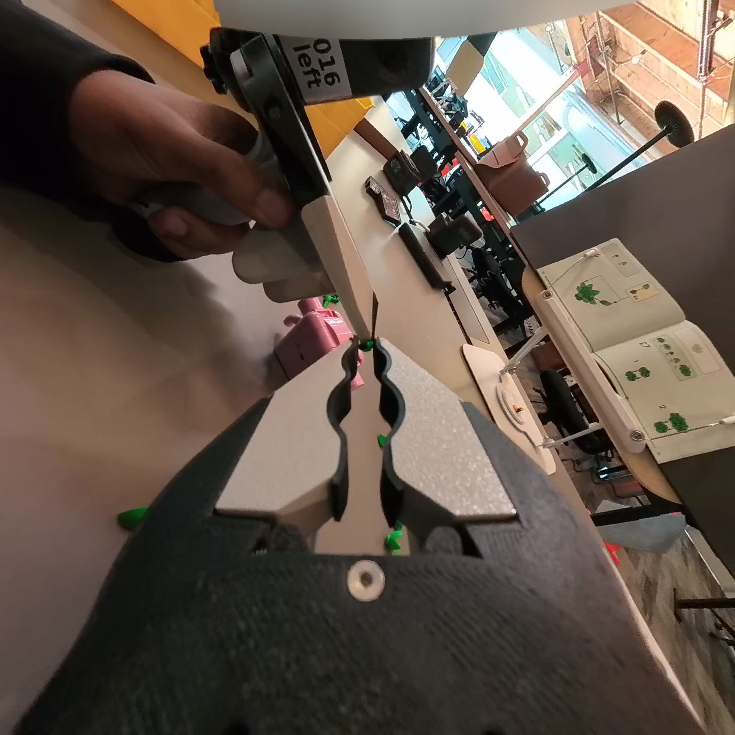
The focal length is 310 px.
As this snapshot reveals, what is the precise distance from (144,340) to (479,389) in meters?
0.417

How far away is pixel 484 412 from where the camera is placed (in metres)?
0.438

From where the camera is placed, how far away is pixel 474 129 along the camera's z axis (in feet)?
16.348

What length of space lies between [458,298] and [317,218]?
0.532m

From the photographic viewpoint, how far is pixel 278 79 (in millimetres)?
124

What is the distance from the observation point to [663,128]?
2.352 meters

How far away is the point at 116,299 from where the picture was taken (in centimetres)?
17.3

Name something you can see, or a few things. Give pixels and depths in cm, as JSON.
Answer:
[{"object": "open instruction booklet", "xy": [636, 358], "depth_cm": 34.6}]

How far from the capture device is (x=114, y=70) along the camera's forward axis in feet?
0.479

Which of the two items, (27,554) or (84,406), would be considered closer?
(27,554)

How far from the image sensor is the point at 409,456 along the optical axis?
76mm

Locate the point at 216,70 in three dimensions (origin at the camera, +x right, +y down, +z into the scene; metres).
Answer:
(-0.084, -0.166, 0.172)

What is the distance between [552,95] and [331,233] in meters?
7.178

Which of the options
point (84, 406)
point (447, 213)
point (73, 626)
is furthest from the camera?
point (447, 213)

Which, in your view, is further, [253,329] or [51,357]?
[253,329]

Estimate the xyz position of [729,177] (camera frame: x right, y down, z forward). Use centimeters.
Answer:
(44.4, -23.3, 37.8)

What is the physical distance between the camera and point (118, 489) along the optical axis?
0.135 metres

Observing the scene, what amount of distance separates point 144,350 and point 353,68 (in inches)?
7.68
